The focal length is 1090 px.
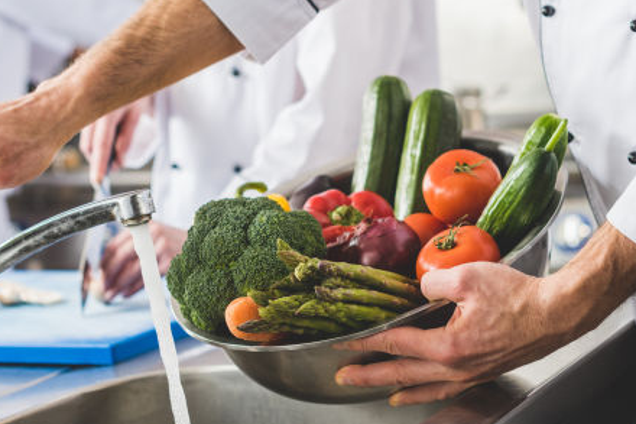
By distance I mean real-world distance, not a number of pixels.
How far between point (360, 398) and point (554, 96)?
435mm

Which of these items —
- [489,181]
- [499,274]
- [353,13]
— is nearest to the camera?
[499,274]

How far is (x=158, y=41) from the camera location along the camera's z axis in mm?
1199

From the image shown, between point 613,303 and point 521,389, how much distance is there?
0.37 ft

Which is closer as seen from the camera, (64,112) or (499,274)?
(499,274)

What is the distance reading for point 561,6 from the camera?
1.12m

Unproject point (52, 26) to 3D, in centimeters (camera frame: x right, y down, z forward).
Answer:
(-74, -51, 305)

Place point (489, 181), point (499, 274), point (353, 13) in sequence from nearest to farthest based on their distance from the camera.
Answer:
point (499, 274) → point (489, 181) → point (353, 13)

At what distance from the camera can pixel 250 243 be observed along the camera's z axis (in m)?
0.91

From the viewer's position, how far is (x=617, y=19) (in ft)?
3.45

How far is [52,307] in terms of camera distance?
4.91ft

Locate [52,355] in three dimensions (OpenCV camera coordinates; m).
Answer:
(-0.30, 0.16, 1.26)

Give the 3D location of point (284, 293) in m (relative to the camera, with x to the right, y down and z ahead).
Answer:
(-0.03, 0.06, 0.88)

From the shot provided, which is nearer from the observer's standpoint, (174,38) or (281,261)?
(281,261)

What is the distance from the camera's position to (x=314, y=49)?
1791 mm

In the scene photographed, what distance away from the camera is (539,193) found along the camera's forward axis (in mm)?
952

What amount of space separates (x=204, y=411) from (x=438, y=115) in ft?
1.30

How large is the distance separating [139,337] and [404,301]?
0.48 m

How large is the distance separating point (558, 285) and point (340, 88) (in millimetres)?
952

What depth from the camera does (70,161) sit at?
3565 mm

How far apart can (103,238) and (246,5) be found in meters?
0.39

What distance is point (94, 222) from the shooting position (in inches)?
35.3

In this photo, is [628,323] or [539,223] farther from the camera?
[628,323]
